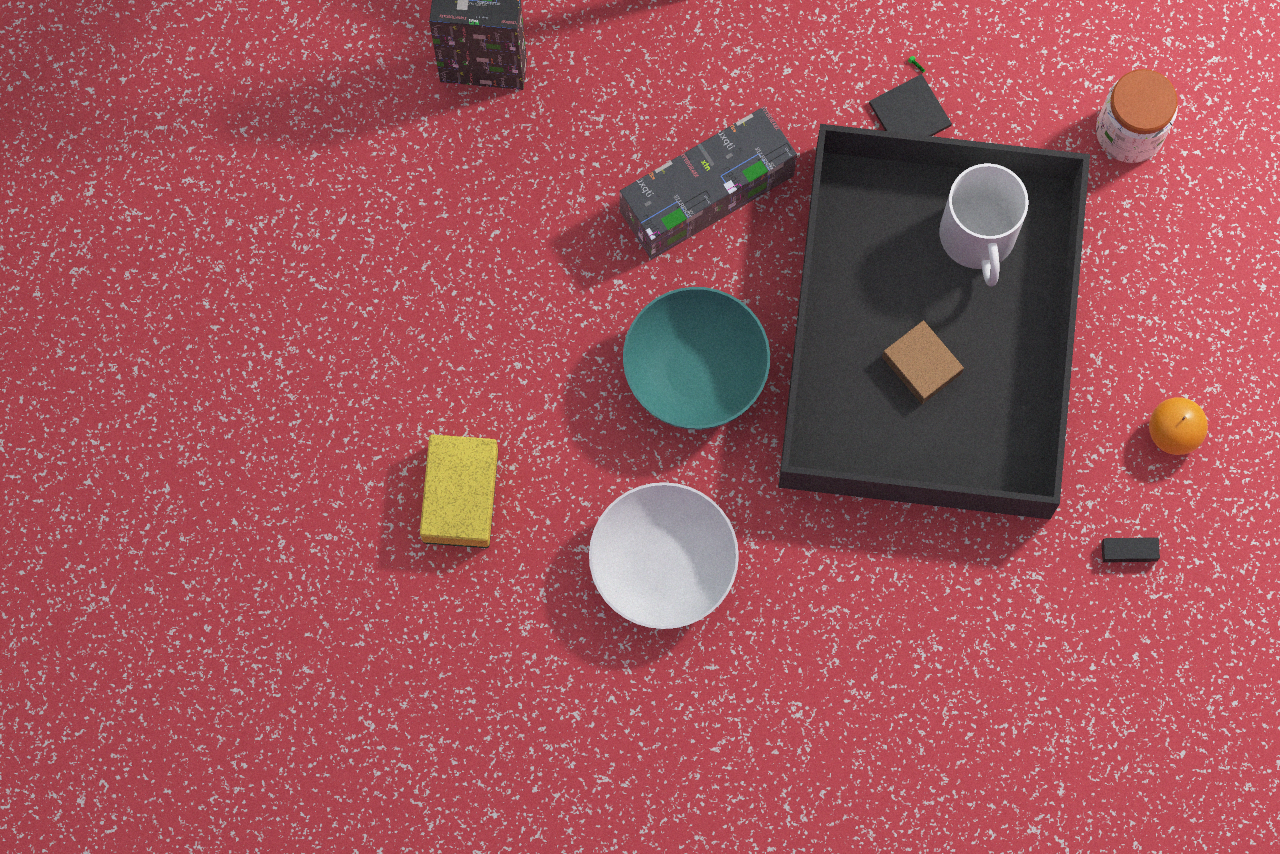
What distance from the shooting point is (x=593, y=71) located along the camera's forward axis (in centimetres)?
333.0

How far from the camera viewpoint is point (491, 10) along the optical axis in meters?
3.156

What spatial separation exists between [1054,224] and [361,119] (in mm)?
793

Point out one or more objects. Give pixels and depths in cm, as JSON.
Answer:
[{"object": "sponge", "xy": [459, 491], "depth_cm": 316.4}, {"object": "tile", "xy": [911, 109], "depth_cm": 331.0}]

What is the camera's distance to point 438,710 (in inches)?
123.78

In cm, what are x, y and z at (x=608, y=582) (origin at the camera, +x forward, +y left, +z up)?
(315.9, 3.4, -16.8)

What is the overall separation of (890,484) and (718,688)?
28.8 cm

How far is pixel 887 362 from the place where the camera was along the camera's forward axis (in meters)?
3.235

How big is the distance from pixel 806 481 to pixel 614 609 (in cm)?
25.2

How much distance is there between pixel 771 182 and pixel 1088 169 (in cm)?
35.1

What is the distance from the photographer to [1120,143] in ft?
10.668

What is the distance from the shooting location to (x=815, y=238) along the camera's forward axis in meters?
3.276

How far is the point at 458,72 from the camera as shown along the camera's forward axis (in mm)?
3291

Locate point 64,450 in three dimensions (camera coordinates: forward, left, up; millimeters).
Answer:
(3218, 635, -26)

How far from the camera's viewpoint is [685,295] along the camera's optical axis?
10.542 feet
